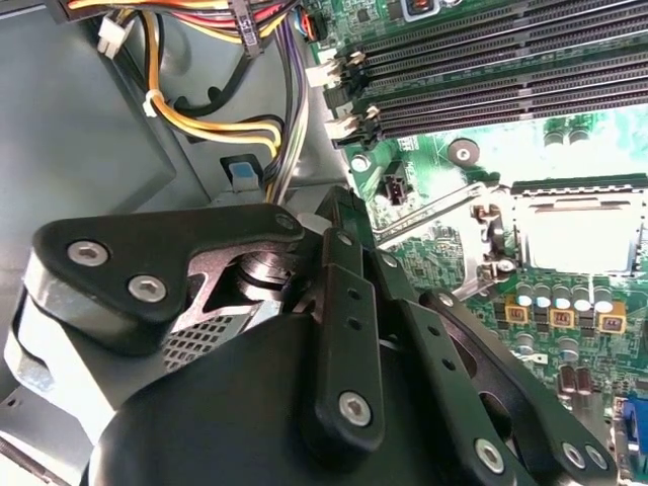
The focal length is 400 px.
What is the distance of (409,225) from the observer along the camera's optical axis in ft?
0.61

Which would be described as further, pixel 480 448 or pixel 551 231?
pixel 551 231

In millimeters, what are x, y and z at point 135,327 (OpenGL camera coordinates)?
(-32, -15, -68)

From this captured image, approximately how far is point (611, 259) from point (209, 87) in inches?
7.40

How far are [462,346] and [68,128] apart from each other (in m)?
0.18

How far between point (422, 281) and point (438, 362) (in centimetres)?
12.5

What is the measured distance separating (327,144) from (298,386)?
0.445 feet

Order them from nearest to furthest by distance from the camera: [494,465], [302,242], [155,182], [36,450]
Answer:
1. [494,465]
2. [302,242]
3. [36,450]
4. [155,182]

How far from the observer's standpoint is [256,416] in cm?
6.3

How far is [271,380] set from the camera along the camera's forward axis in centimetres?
7.0

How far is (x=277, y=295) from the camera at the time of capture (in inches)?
4.42

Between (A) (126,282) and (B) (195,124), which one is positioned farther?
(B) (195,124)

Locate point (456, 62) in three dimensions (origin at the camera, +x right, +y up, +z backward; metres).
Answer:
(0.043, 0.057, -0.128)

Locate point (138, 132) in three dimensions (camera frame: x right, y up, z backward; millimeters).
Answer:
(-95, 56, -205)

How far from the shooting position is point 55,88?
0.559 ft

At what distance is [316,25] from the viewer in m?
0.14

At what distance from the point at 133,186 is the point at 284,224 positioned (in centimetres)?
12.6

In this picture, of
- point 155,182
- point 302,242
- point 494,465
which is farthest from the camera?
point 155,182

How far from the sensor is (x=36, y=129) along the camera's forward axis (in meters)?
0.16

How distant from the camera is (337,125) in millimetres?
144

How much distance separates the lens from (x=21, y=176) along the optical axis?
0.16m

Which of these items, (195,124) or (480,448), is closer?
(480,448)

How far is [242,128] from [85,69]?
100 mm
